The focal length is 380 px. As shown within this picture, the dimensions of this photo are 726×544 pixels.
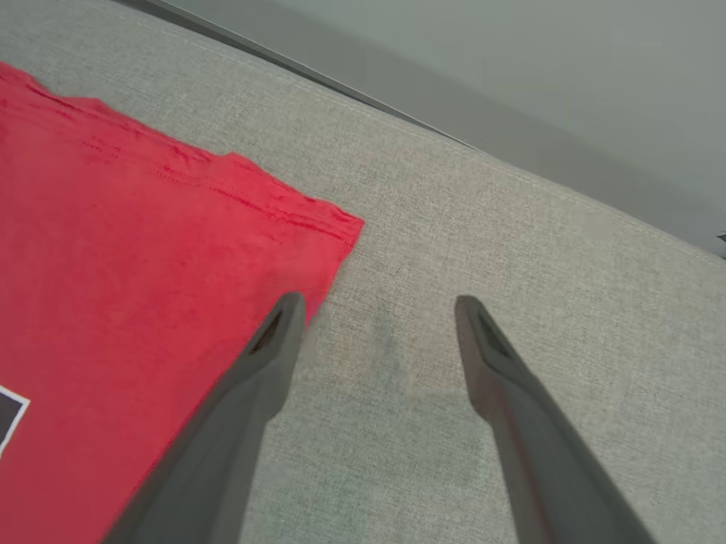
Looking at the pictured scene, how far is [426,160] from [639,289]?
0.160 metres

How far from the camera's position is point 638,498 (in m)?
0.216

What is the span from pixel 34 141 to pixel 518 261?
27.8 centimetres

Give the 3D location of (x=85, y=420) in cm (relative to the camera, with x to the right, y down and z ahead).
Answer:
(-13.4, 7.2, 18.0)

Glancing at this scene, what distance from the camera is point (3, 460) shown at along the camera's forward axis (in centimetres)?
17.4

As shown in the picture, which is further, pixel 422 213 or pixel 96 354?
pixel 422 213

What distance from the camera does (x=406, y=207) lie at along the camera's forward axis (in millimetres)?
224

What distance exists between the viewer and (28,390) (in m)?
0.179

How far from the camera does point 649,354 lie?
232 mm

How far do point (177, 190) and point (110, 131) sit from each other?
0.051 meters

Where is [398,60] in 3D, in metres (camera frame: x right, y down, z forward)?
(0.034, -0.205, 0.363)

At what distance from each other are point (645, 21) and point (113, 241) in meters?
0.359

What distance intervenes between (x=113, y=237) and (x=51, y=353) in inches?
2.50

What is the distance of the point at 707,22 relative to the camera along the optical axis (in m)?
0.230

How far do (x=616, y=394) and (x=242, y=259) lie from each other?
23.0 cm

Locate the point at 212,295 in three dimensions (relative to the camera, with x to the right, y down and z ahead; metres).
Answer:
(-0.078, 0.012, 0.196)

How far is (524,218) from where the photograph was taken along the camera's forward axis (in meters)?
0.236

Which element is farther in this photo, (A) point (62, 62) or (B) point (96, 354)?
(A) point (62, 62)

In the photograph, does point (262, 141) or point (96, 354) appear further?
point (262, 141)

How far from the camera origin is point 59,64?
208 millimetres

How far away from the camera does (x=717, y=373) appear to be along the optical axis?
238 mm
